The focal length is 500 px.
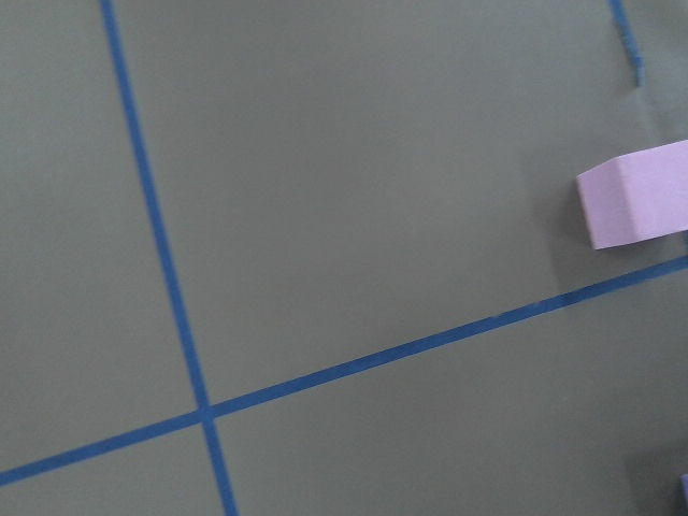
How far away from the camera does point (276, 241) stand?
392 mm

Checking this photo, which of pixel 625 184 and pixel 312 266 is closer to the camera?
pixel 625 184

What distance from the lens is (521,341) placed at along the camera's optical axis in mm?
387

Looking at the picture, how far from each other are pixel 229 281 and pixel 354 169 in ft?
0.432

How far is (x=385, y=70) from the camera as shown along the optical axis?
0.403 meters

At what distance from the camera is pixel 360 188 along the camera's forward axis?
0.396 m

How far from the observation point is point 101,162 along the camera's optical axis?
0.395 metres

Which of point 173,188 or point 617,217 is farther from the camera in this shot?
point 173,188

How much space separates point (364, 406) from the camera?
0.383 meters

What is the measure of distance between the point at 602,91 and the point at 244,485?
418 millimetres

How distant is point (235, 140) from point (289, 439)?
236 mm

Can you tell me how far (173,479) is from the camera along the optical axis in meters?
0.378

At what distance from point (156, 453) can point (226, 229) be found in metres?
0.178

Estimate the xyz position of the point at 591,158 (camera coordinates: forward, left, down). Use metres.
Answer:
(0.398, -0.197, -0.082)

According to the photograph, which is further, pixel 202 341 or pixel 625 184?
pixel 202 341

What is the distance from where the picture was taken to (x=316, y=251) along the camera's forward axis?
0.392m

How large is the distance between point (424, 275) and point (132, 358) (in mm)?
234

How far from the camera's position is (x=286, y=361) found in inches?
15.16

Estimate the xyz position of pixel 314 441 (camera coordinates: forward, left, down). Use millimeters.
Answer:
(381, 23, 137)

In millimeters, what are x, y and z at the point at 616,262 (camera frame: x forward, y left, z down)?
(392, -213, 2)

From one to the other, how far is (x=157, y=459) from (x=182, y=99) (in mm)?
281
